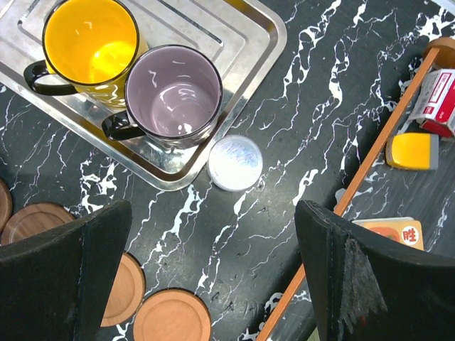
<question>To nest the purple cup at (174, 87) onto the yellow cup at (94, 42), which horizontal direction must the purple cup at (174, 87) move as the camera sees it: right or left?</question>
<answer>Left.</answer>
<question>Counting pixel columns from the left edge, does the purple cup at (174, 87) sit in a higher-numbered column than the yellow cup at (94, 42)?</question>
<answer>Yes.</answer>
